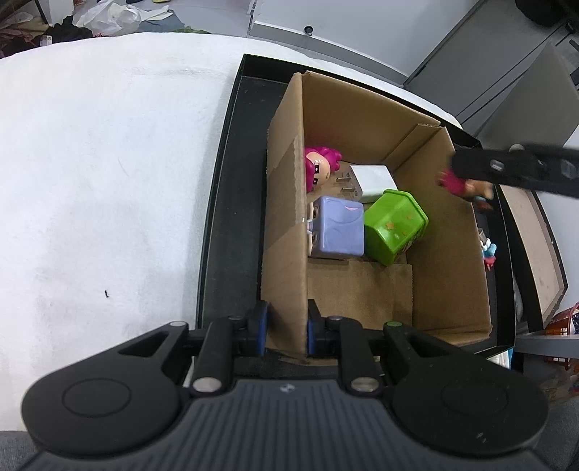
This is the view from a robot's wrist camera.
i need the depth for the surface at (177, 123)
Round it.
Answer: ~0.24 m
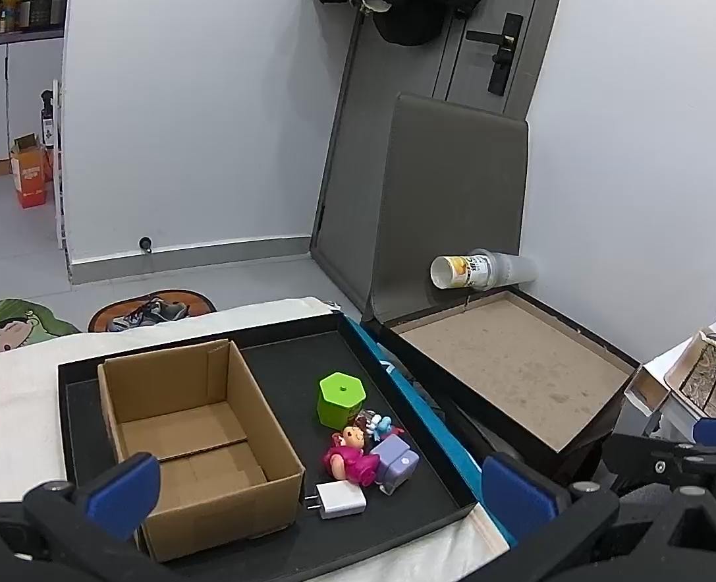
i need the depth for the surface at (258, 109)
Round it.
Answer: ~1.52 m
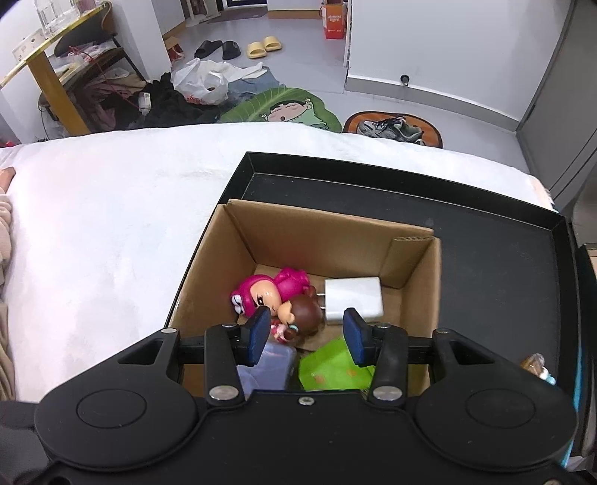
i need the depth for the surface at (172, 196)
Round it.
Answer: ~0.32 m
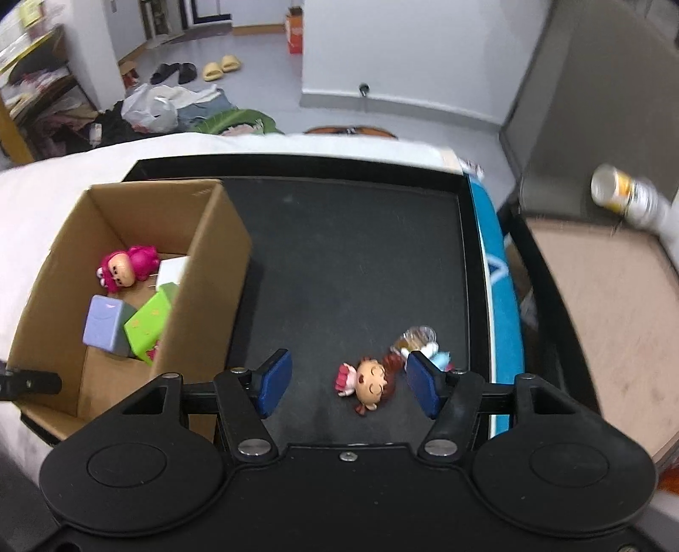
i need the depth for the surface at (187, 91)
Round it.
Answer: ~1.23 m
